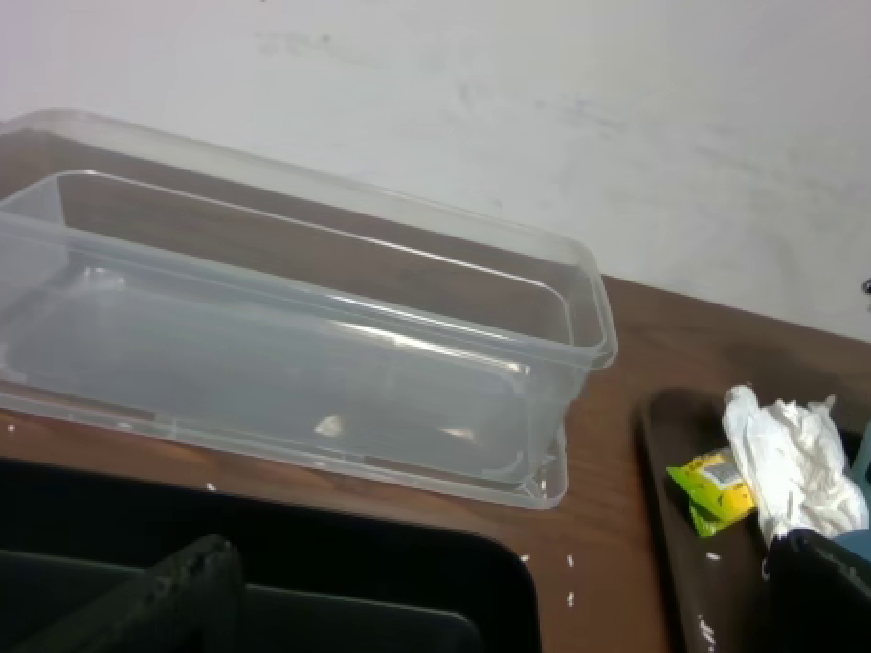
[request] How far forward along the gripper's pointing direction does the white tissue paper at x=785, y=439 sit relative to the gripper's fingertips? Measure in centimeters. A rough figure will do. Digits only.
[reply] 24
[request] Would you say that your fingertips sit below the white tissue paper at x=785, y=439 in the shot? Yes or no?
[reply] Yes.
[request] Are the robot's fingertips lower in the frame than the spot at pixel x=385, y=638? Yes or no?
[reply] No.
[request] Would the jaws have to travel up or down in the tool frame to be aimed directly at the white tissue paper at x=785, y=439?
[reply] down
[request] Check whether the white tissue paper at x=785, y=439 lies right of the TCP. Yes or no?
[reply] Yes.
